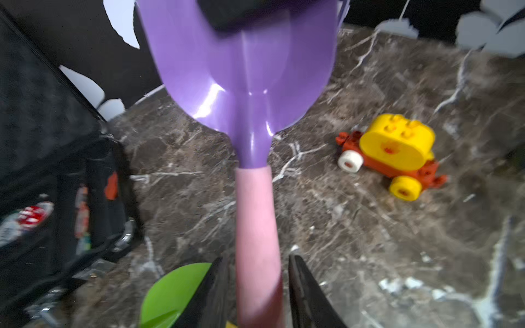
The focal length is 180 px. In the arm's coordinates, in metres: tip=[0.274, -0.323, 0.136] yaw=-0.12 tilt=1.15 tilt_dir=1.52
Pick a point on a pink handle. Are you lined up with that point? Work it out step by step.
Pink handle: pixel (257, 227)
Spot straight below the gripper: (258, 263)
Error right in the image ≈ 0.004 m
Error up in the image ≈ 0.007 m
Image right, in the arm's axes = (cos(yaw), sin(yaw)) = (cos(-0.12), sin(-0.12)) = (0.993, -0.120)
Image up, in the arm's axes = (-sin(yaw), cos(yaw)) = (0.120, 0.993)
Move = error right * image right + error up * image up = 0.004 * (0.993, -0.120) + 0.007 * (0.120, 0.993) = (0.005, 0.006) m
Target = tip + move = (0.274, -0.323) + (0.005, 0.006) = (0.279, -0.317) m
Length of the move = sqrt(0.005^2 + 0.006^2) = 0.008 m
Lined up (within 0.02 m)? 0.008 < 0.02, so yes
